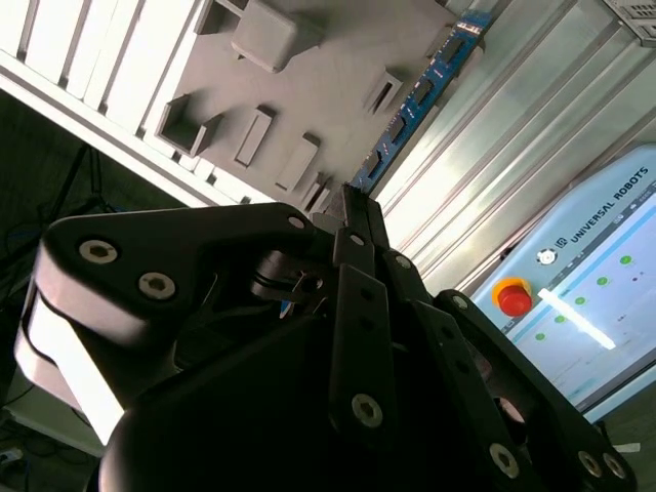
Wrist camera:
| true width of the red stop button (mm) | 29 |
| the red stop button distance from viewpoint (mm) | 376 |
